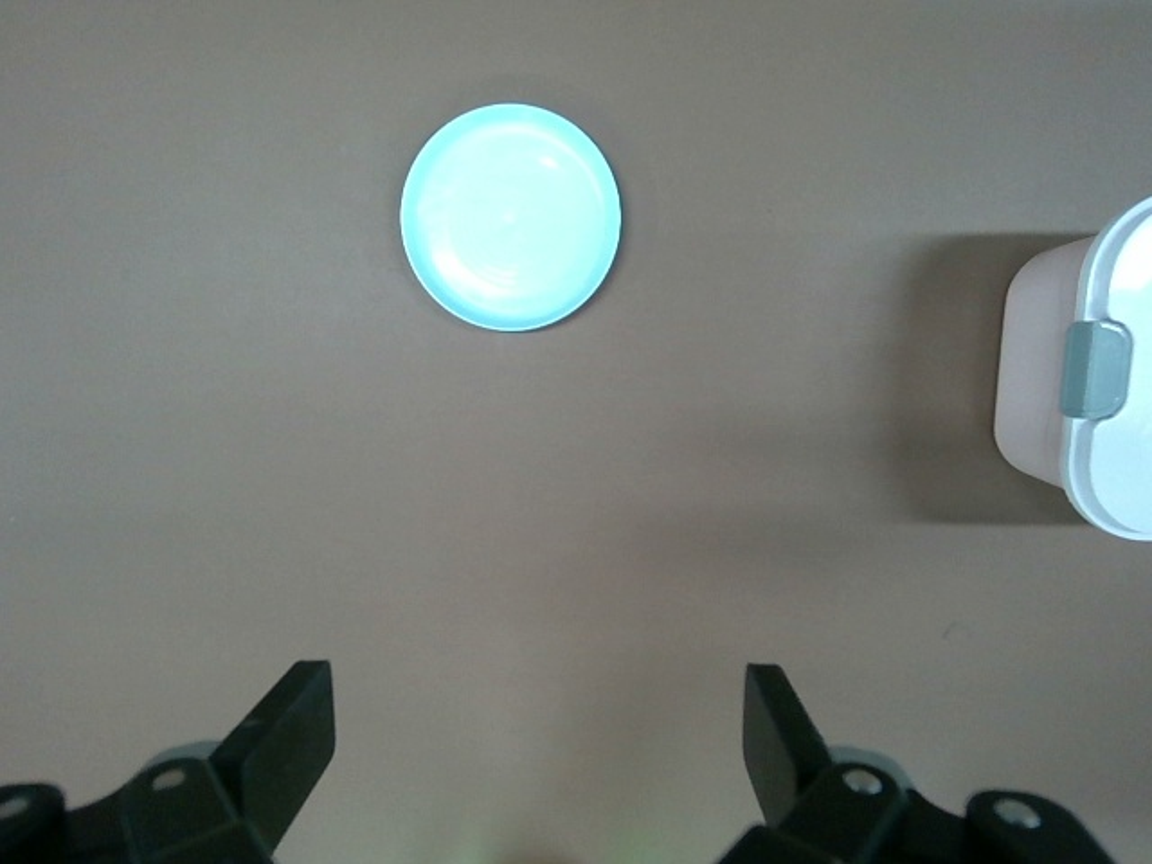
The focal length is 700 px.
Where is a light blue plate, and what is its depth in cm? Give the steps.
Pixel: (510, 206)
Edges: (510, 105), (510, 330)
Size in the image = 330 - 105 = 225 px
True size ~ 18.4 cm
Depth = focal length * true size / size in the image = 700 * 18.4 / 225 = 57.2 cm
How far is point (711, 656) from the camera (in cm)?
65.5
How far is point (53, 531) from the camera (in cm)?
64.2
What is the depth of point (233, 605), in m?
0.651
